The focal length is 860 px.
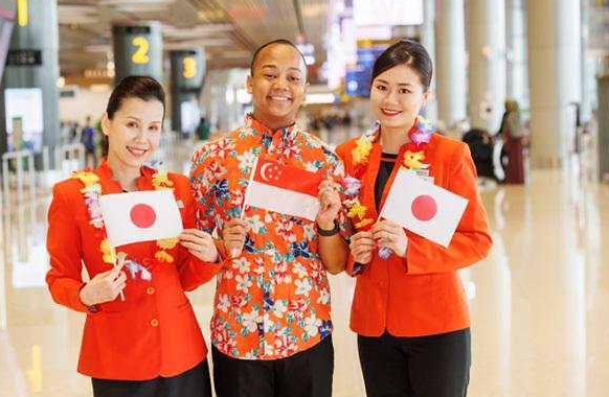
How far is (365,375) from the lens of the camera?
3175 millimetres

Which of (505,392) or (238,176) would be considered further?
(505,392)

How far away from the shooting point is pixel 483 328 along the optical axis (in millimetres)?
6549

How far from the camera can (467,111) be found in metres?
40.6

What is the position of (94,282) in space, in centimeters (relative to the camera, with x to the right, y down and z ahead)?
(-64, 26, 262)

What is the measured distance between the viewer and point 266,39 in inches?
1611

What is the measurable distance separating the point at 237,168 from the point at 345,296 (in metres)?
5.04

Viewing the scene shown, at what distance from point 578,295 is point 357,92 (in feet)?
75.4

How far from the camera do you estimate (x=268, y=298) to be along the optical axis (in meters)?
2.95

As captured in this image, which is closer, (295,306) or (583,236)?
(295,306)

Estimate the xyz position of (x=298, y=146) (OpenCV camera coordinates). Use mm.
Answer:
(-21, -185, 3059)

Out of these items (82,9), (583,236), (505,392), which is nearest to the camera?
(505,392)

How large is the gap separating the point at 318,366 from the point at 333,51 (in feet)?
146

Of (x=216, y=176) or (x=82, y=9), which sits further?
(x=82, y=9)

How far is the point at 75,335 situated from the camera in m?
6.68

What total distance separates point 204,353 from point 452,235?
3.14 ft

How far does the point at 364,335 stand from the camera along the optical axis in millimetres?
3143

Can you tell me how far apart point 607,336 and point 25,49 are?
18.4 meters

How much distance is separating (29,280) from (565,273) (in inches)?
219

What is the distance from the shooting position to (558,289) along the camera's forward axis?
25.8 ft

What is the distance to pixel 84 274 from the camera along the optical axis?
8171 mm

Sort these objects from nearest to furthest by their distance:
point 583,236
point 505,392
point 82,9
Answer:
1. point 505,392
2. point 583,236
3. point 82,9

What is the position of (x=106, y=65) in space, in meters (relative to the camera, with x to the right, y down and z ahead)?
(-13.49, -9.08, 58.31)
